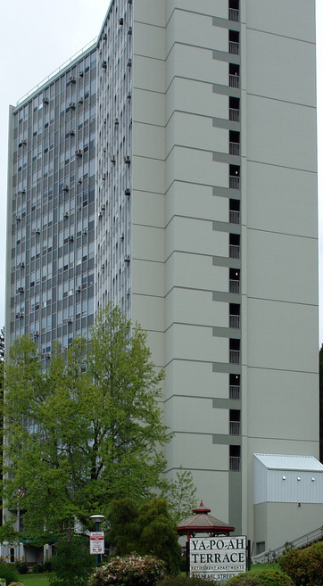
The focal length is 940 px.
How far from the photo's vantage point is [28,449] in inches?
1877

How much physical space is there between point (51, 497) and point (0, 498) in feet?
36.6

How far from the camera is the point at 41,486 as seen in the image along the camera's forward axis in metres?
46.0

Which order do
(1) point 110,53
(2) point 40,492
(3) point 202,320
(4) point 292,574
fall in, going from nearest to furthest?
(4) point 292,574 → (2) point 40,492 → (3) point 202,320 → (1) point 110,53

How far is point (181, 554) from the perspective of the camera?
2936 centimetres

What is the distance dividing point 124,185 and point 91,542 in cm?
4119

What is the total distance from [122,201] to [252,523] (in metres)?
23.4

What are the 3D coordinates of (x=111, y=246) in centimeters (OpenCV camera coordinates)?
(-372, -349, 7014)

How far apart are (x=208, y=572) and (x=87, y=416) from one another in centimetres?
2498

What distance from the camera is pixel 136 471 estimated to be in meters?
47.6

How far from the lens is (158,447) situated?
58.7m

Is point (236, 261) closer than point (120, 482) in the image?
No

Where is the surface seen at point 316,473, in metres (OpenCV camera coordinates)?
(9.54, 11.10, 58.08)

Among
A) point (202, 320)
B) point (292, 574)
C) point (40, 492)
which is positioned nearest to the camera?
point (292, 574)

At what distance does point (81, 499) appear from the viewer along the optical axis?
4649cm

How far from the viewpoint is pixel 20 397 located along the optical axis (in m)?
50.1

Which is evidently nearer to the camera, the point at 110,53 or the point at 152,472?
the point at 152,472

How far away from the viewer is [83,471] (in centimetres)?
4906

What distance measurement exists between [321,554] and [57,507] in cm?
2436

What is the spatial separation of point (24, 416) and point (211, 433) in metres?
12.4

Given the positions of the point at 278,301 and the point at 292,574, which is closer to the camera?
the point at 292,574

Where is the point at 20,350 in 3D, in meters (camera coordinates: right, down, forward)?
(-7.91, 3.24, 52.33)

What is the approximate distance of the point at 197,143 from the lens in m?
60.4
